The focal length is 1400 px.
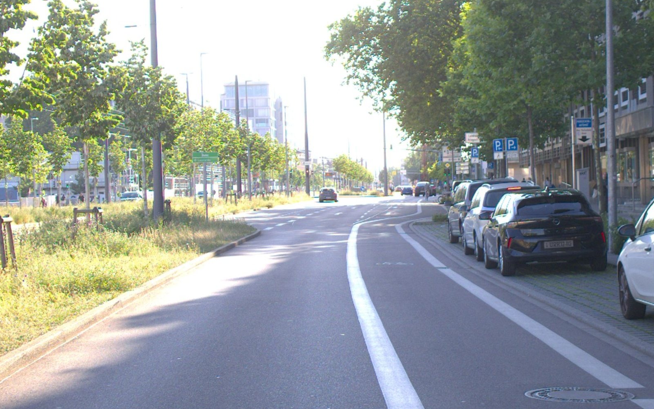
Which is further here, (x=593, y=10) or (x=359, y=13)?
(x=359, y=13)

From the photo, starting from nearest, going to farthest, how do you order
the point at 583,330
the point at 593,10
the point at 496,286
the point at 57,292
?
the point at 583,330 → the point at 57,292 → the point at 496,286 → the point at 593,10

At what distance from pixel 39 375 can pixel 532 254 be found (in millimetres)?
13034

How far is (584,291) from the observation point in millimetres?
20258

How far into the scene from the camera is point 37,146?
260ft

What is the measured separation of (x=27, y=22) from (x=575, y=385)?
12.7 m

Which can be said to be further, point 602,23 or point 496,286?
point 602,23

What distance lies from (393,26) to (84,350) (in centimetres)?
6357

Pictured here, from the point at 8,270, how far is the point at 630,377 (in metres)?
12.3

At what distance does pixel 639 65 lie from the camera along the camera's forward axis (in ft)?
99.0

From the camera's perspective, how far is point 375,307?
18567mm

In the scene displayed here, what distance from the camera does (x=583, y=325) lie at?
16.0 meters

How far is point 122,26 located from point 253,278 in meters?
9.59

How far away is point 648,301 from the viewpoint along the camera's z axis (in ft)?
48.8

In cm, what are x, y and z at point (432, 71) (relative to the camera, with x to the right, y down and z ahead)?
(575, -717, 7625)

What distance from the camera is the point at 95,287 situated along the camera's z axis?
19710mm

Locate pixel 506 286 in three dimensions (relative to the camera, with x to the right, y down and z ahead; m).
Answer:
(2.89, 1.32, 22.65)

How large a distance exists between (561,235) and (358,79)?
5696 cm

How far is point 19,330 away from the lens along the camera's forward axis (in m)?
14.8

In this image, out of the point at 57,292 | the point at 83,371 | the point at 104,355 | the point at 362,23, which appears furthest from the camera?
the point at 362,23

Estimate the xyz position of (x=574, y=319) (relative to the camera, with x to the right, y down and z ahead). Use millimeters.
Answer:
(2921, 1353, 16619)

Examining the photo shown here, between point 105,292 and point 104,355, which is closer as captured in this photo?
point 104,355

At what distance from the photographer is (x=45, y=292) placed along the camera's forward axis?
59.1ft
